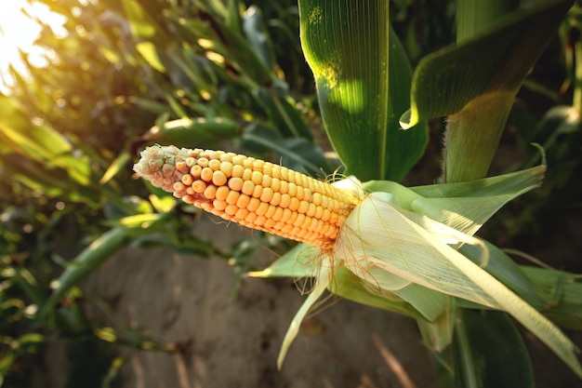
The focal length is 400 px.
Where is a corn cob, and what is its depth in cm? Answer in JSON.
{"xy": [249, 192], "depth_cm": 27.7}
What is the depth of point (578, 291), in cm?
36.4
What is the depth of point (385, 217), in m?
0.303
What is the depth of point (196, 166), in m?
0.262
